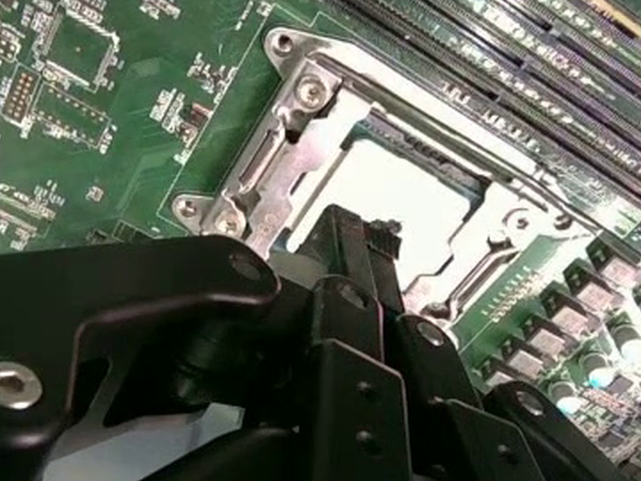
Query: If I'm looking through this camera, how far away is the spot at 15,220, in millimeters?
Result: About 215 mm
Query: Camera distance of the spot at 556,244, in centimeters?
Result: About 21.1 cm
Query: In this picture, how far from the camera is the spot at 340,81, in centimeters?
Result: About 18.4 cm
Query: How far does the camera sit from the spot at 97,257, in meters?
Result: About 0.096 m
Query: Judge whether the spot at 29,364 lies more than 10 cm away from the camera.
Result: No
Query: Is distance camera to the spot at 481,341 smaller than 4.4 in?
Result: No
